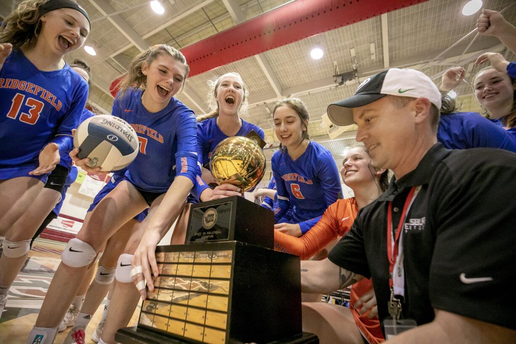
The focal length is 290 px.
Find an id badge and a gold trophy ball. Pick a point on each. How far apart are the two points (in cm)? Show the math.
Id badge: pixel (397, 327), depth ≈ 65.6 cm
Gold trophy ball: pixel (238, 163), depth ≈ 96.5 cm
Difference across the image ≈ 53.7 cm
Depth difference = 96.5 - 65.6 = 30.9 cm
Straight-line distance = sqrt(difference across the image^2 + depth difference^2) = sqrt(53.7^2 + 30.9^2) = 62.0 cm
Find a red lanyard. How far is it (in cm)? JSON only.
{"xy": [398, 232], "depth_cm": 71.6}
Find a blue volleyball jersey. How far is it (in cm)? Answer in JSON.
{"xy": [160, 142], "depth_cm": 130.4}
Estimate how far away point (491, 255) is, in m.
0.52
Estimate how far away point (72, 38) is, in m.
1.29
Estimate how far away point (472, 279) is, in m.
0.52
